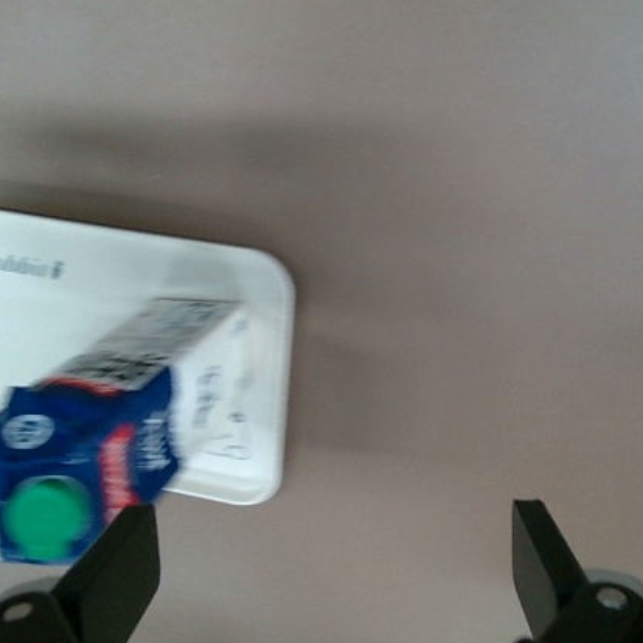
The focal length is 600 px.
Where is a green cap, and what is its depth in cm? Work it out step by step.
Location: (48, 511)
Edge pixels: (45, 477), (45, 559)
Size in the image = 559 - 477 = 82 px
True size ~ 3.8 cm
Depth = focal length * true size / size in the image = 600 * 3.8 / 82 = 27.8 cm
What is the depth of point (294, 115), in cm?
40.1
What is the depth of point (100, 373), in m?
0.33
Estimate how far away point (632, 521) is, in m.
0.45
